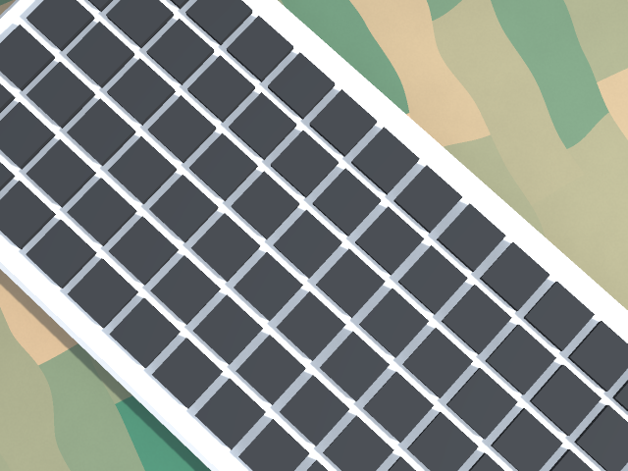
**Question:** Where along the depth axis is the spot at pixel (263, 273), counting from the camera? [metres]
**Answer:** 0.315 metres

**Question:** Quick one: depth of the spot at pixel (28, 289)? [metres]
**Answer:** 0.317 metres

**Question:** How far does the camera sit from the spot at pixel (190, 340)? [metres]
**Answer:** 0.315 metres

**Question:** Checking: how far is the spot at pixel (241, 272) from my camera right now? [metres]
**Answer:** 0.318 metres

